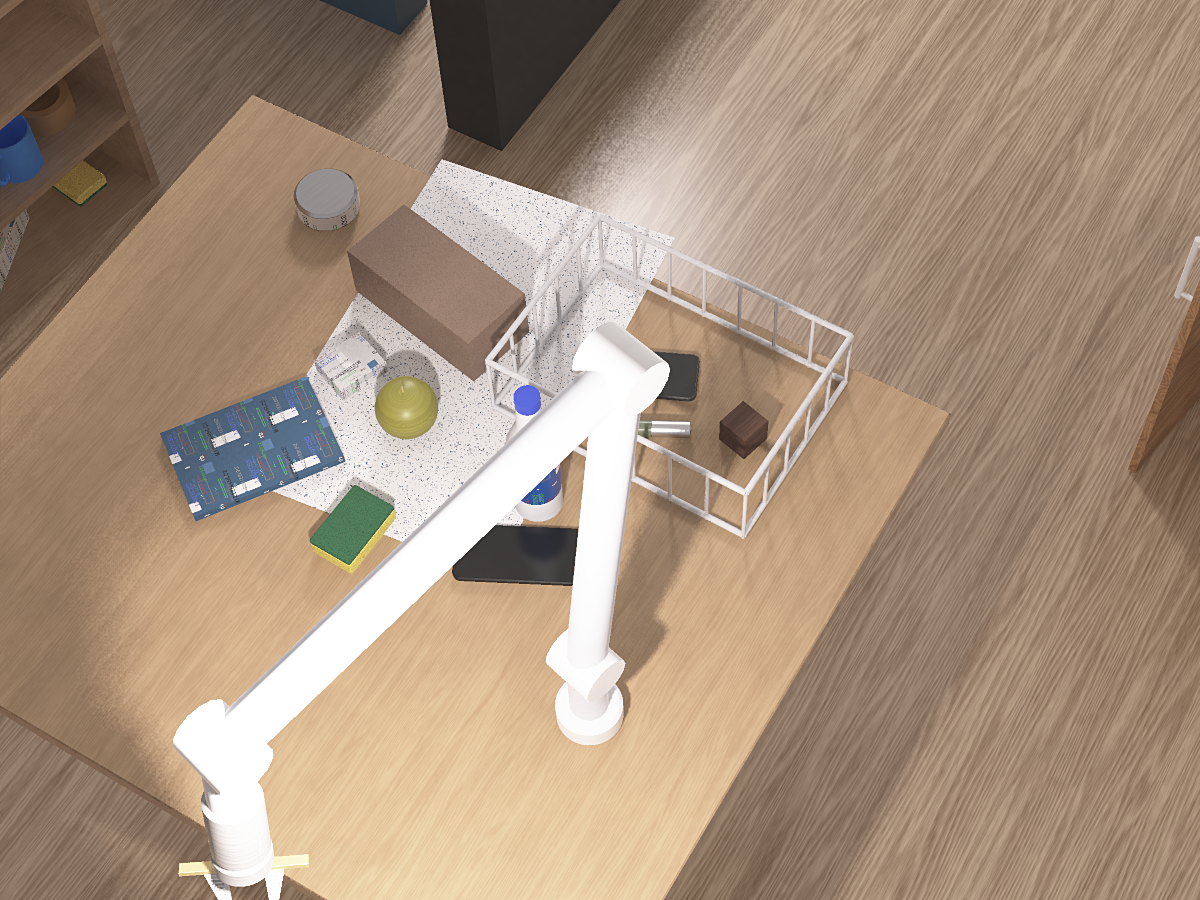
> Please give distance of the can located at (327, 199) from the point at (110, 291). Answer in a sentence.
The 3D distance between the can located at (327, 199) and the point at (110, 291) comes to 0.3 m.
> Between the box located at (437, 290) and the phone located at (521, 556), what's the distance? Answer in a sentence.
The distance separating the box located at (437, 290) and the phone located at (521, 556) is roughly 0.4 m.
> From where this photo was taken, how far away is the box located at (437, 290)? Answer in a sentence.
In camera coordinates, the box located at (437, 290) has a depth of 2.5 m.
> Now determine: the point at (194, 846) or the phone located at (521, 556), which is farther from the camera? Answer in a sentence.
Out of the point at (194, 846) and the phone located at (521, 556), the one further from the camera is the point at (194, 846).
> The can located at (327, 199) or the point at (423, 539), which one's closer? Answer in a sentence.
In the comparison between the point at (423, 539) and the can located at (327, 199), the closer to the camera is the point at (423, 539).
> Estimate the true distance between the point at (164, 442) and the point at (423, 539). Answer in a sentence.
A string stretched from the point at (164, 442) to the point at (423, 539) would measure 0.8 m.
